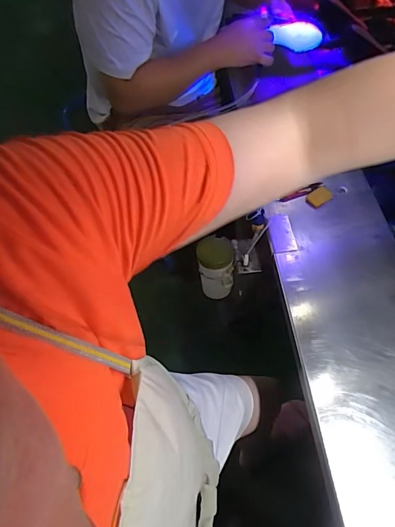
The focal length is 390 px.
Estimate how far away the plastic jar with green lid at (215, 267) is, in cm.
81.7
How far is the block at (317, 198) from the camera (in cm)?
79.9
